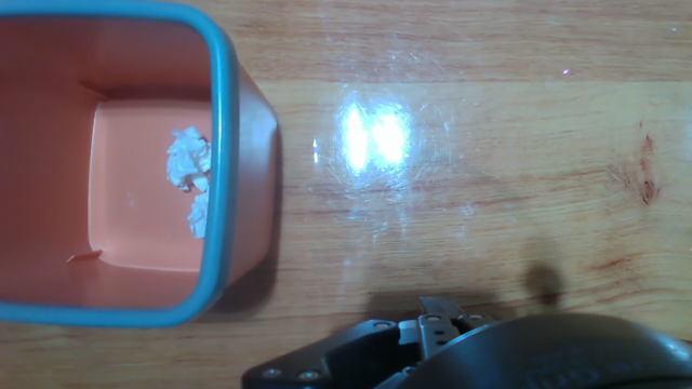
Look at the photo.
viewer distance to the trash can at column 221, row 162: 23.7 cm
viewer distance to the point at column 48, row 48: 28.9 cm
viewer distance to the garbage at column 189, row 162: 35.2 cm
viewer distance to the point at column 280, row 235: 38.2 cm
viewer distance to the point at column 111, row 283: 34.1 cm
